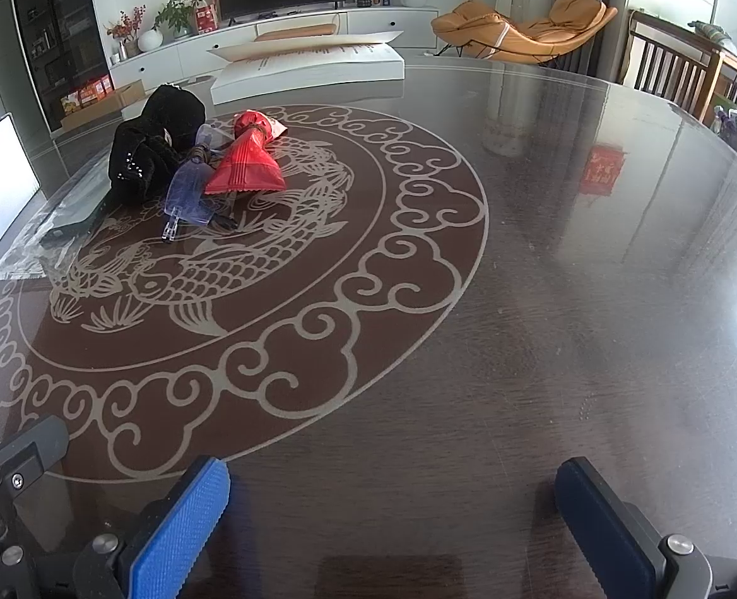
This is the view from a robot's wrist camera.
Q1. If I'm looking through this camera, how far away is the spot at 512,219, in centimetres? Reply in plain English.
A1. In this image, the depth of the spot at 512,219 is roughly 19.6 cm.

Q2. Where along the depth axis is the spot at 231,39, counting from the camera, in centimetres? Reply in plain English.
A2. The camera's distance to the spot at 231,39 comes out to 217.2 cm.

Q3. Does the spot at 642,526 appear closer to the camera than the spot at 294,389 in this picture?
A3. Yes

